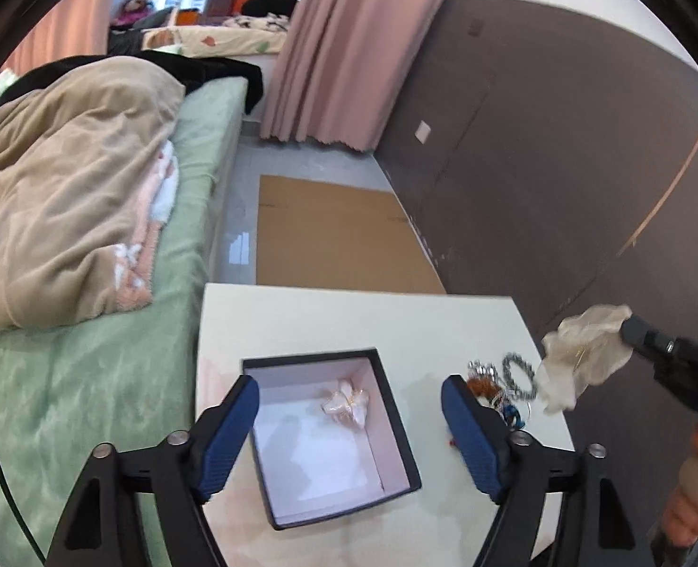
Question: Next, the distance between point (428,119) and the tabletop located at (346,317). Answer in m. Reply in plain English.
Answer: The distance is about 1.244 m.

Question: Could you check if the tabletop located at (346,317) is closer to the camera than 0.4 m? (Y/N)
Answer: Y.

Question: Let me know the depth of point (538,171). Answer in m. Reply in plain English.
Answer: It's 0.676 m away.

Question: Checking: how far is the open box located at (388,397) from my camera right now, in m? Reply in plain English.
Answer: Approximately 0.205 m.

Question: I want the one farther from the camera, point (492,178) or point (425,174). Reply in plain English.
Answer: The more distant is point (425,174).

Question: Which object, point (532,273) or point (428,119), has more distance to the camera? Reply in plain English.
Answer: That would be point (428,119).

